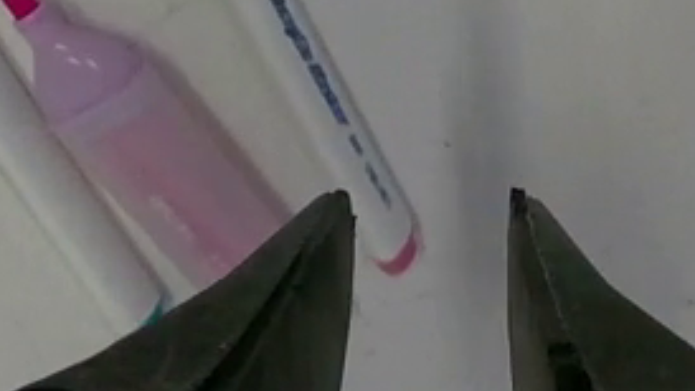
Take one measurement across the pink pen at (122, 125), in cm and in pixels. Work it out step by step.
True size ≈ 2.5 cm
Edges: (82, 164), (168, 82)
Size in pixels = sqrt((168 - 82)^2 + (164 - 82)^2) = 119 px
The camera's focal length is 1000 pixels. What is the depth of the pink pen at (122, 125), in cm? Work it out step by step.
Depth = focal length * true size / size in pixels = 1000 * 2.5 / 119 = 21.0 cm
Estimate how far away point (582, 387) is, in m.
0.078
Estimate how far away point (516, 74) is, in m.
0.210
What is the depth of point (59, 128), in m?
0.197
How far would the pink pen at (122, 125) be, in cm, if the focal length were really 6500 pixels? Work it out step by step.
Depth = focal length * true size / size in pixels = 6500 * 2.5 / 119 = 136.6 cm
